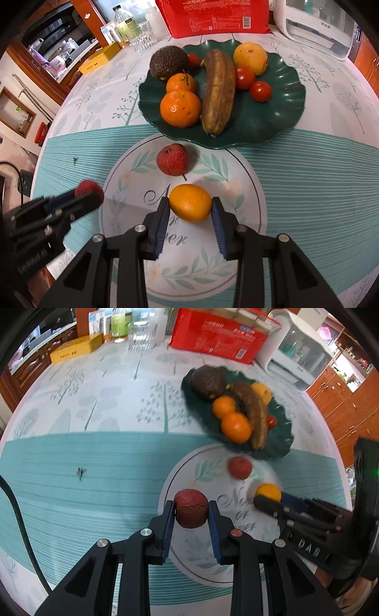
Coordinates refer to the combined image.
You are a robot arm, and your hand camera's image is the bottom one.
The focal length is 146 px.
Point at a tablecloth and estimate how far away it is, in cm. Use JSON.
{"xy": [71, 488], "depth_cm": 14.2}
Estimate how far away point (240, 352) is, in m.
0.34
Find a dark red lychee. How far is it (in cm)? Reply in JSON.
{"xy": [191, 507], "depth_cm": 10.7}
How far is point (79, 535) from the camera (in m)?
0.12
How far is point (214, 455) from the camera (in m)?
0.21
